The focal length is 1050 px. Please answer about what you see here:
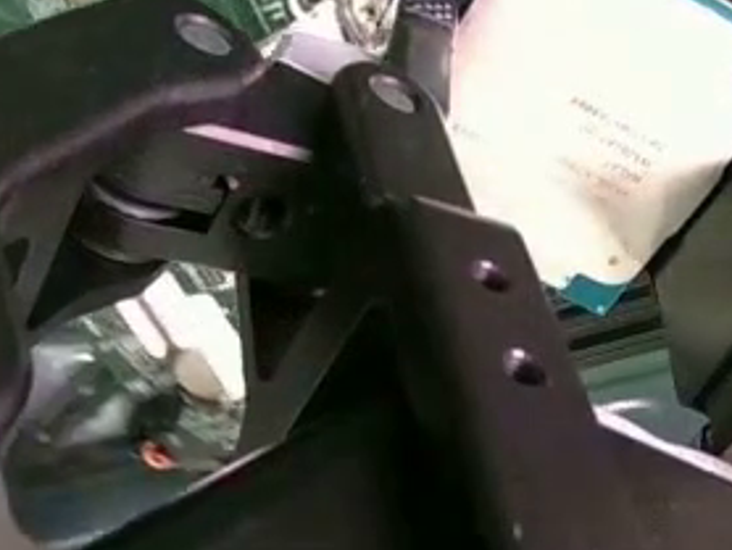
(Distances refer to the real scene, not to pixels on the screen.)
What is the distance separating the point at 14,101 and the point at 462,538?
0.049 m

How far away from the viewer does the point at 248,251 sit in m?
0.108

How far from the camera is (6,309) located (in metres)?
0.070

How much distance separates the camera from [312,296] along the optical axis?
0.112 m

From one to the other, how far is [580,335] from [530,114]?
12.3 cm

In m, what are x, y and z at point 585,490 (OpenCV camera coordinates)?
(0.015, 0.014, 0.070)

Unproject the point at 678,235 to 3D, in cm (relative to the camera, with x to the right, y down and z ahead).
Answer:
(4.6, -0.6, 15.1)

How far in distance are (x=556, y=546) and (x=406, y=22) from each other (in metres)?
0.081

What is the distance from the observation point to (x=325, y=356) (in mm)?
95

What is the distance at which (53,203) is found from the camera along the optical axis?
88mm

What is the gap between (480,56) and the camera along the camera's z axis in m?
0.136

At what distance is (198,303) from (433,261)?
0.627 ft

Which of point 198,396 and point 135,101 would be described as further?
point 198,396

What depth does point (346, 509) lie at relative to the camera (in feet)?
0.231

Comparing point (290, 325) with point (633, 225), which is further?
point (633, 225)

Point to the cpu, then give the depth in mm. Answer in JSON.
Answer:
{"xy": [622, 130], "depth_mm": 140}

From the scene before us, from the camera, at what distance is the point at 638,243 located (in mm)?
151

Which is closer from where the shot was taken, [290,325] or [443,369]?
[443,369]
